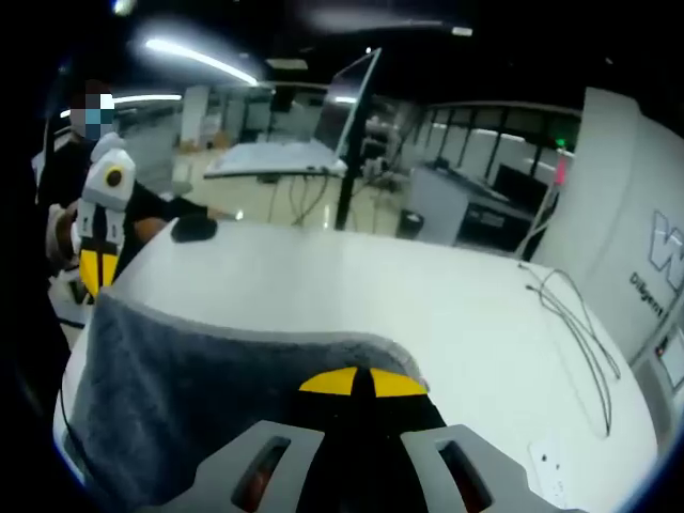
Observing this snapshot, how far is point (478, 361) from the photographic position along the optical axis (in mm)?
243

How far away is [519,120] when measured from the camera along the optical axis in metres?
2.433

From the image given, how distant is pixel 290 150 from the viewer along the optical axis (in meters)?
0.486

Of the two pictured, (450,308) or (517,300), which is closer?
(450,308)

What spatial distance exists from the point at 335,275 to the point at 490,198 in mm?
1958

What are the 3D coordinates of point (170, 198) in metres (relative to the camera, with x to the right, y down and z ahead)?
(-0.739, -0.270, 0.649)

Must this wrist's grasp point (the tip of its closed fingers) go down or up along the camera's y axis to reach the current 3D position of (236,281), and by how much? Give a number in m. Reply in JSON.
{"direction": "up", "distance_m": 0.034}

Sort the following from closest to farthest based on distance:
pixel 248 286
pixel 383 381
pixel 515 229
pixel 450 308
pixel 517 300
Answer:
pixel 383 381 → pixel 248 286 → pixel 450 308 → pixel 517 300 → pixel 515 229

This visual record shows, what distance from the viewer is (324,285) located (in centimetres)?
31.0

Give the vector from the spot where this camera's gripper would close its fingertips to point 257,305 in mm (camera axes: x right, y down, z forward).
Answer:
(-130, -8, 126)

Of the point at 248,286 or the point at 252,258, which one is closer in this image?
the point at 248,286

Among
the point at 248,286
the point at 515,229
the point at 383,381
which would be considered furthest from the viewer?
the point at 515,229

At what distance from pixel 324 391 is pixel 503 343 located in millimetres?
313

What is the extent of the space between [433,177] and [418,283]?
2.120m

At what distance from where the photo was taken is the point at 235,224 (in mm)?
403

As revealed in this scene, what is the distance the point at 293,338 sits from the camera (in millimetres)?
220

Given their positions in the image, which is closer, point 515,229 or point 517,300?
point 517,300

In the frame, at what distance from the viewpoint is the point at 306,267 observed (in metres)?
0.336

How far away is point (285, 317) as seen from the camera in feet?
0.814

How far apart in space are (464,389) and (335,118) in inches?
20.93

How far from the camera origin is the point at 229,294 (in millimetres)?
255

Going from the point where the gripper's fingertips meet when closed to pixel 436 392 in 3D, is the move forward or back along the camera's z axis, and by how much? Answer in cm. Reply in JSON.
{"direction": "forward", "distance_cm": 7.3}

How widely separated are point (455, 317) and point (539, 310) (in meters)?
0.265

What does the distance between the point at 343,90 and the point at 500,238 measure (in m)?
2.163

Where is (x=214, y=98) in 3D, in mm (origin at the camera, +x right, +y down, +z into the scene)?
(-2544, -3009, 2625)

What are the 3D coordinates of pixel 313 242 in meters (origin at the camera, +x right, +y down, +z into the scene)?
(-0.076, -0.043, 0.403)

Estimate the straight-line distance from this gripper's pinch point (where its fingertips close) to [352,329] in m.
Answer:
0.131
